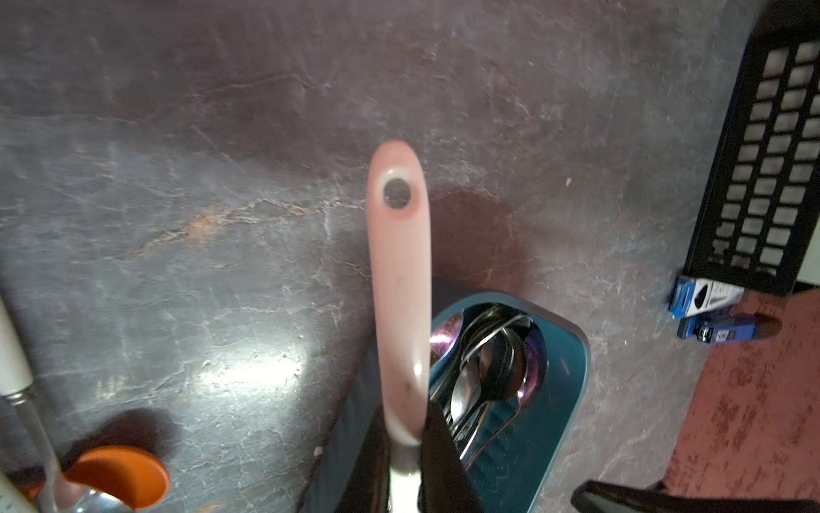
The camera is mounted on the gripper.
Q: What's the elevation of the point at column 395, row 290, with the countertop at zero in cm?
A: 12.0 cm
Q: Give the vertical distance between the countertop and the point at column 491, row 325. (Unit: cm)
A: 2.9 cm
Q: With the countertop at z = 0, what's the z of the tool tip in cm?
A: 10.5 cm
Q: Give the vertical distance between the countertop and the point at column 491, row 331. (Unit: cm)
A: 3.3 cm
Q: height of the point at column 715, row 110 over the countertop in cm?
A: 0.0 cm
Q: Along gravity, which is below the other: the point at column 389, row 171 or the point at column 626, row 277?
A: the point at column 626, row 277
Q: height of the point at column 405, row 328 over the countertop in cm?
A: 12.1 cm
